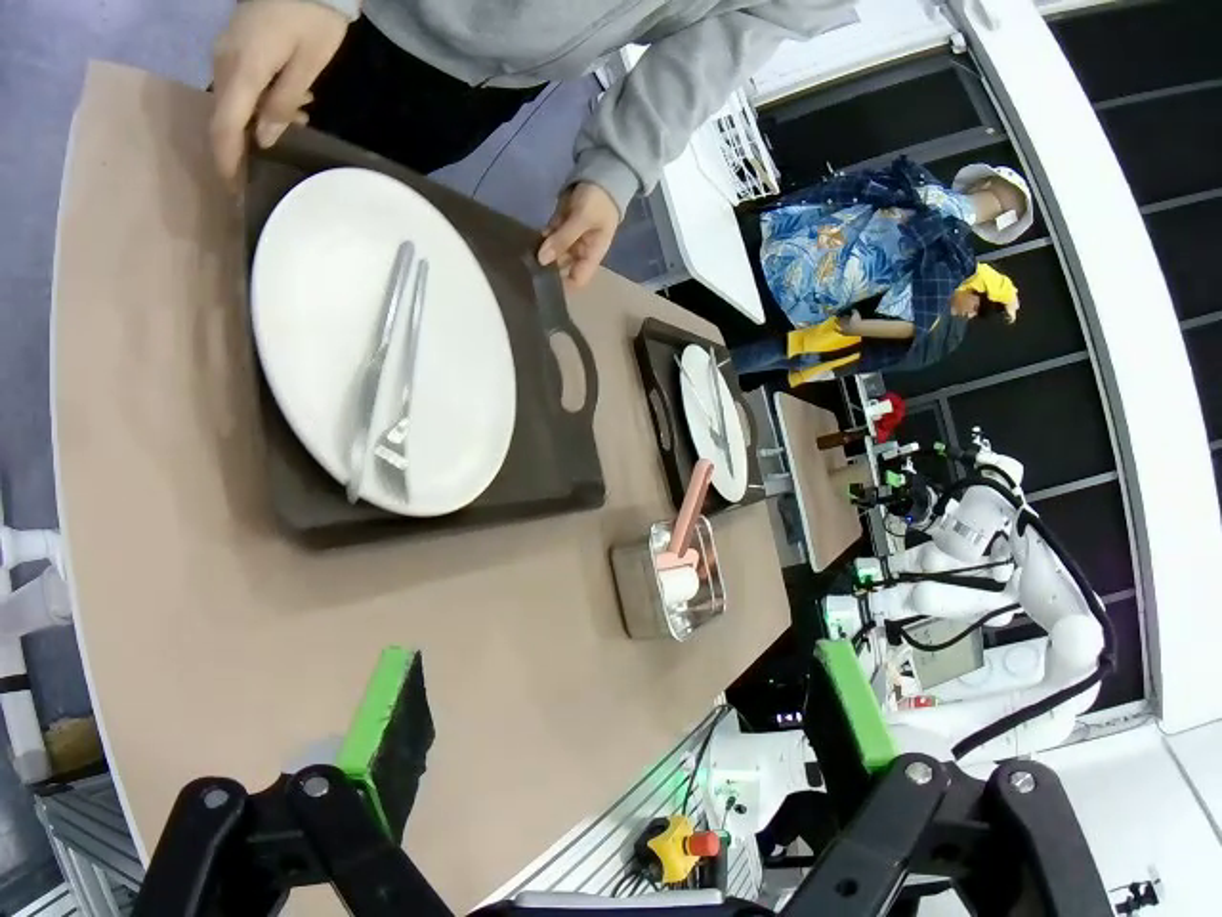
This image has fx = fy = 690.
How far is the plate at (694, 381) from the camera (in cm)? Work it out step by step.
Physical span ≈ 25.3 cm
Edge pixels: (692, 347), (736, 501)
Apparent span = √((736 − 692)² + (501 − 347)²) = 160 px
Depth = focal length × physical span / apparent span = 690 × 25.3 / 160 = 109.1 cm
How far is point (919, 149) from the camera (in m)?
4.472
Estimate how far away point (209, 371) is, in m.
0.357
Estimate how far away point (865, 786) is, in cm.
10.6
